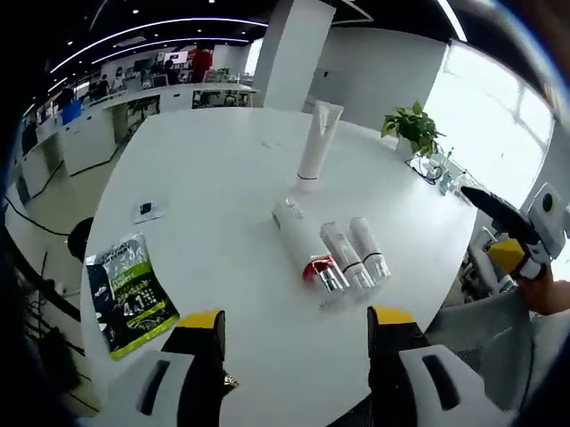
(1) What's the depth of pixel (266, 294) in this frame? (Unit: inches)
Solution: 8.3 in
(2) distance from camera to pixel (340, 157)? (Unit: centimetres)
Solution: 59.1 cm
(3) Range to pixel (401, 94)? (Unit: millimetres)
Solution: 1792 mm
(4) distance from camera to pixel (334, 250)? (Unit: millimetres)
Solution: 265 mm
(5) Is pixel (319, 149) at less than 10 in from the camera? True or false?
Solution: False
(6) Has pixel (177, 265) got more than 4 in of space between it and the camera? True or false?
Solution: True
